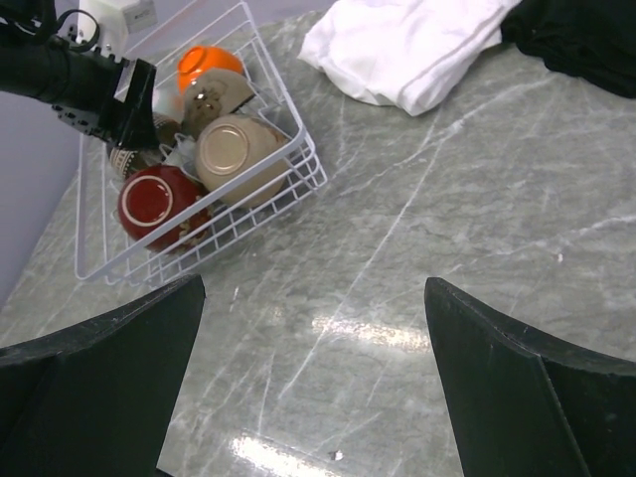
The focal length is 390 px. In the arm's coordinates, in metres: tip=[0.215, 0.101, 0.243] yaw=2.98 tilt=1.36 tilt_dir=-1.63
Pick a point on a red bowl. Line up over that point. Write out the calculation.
Red bowl: at (157, 193)
Where the gripper would land: (440, 368)
Gap right in the picture ~ -0.275 m
Gap up in the picture ~ 0.194 m
Picture right, in the arm's axes = (cos(yaw), sin(yaw)) = (cos(2.98), sin(2.98)) = (-0.987, 0.161)
Picture up, in the arm's axes = (-sin(yaw), cos(yaw)) = (-0.161, -0.987)
Move = gap right * picture right + gap up * picture up = -0.275 * (-0.987, 0.161) + 0.194 * (-0.161, -0.987) = (0.240, -0.236) m
New position = tip + move = (0.215, 0.101) + (0.240, -0.236) = (0.455, -0.135) m
Length of the move = sqrt(0.240**2 + (-0.236)**2) = 0.337 m
Already lined up (within 0.02 m)? 0.337 >= 0.02, so no
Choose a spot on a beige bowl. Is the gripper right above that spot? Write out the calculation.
Beige bowl: at (220, 91)
Where the gripper would land: (440, 368)
Gap right in the picture ~ -0.205 m
Gap up in the picture ~ 0.324 m
Picture right, in the arm's axes = (cos(yaw), sin(yaw)) = (cos(2.98), sin(2.98)) = (-0.987, 0.161)
Picture up, in the arm's axes = (-sin(yaw), cos(yaw)) = (-0.161, -0.987)
Move = gap right * picture right + gap up * picture up = -0.205 * (-0.987, 0.161) + 0.324 * (-0.161, -0.987) = (0.150, -0.353) m
New position = tip + move = (0.215, 0.101) + (0.150, -0.353) = (0.365, -0.252) m
Length of the move = sqrt(0.150**2 + (-0.353)**2) = 0.384 m
Lined up (within 0.02 m)? 0.384 >= 0.02, so no
